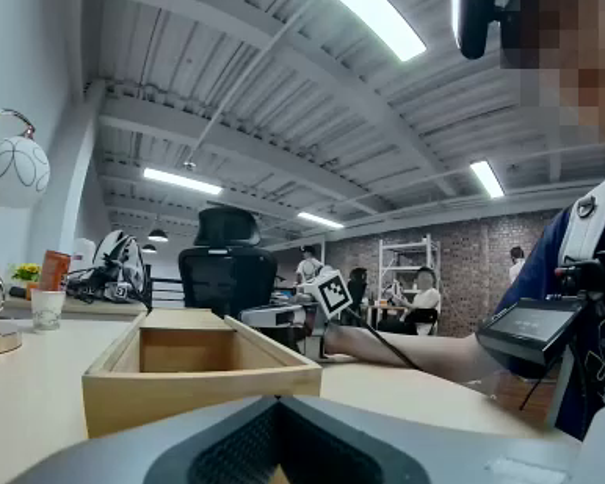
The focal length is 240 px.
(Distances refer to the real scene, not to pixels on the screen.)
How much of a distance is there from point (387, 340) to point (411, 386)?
4.16 inches

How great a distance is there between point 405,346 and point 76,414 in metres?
0.435

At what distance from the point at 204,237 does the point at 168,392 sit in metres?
0.915

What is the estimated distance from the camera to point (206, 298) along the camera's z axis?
856 millimetres

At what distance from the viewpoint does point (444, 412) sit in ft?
0.626

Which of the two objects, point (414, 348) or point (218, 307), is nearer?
point (414, 348)

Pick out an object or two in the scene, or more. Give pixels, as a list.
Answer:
- box (199, 367)

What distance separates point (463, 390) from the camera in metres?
0.243

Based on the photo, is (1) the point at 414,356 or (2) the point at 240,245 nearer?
(1) the point at 414,356

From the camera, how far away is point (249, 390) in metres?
0.099

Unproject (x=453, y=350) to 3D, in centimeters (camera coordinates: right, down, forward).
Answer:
(25.8, 16.8, 33.9)

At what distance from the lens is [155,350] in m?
0.231

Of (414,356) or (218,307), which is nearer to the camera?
(414,356)

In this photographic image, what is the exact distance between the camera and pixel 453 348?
0.342m

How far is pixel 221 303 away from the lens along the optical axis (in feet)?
2.782

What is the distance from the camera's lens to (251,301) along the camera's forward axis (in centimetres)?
84.6

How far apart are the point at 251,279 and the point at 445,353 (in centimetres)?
66.8

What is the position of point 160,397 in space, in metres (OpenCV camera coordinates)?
(-0.061, 0.066, 0.077)
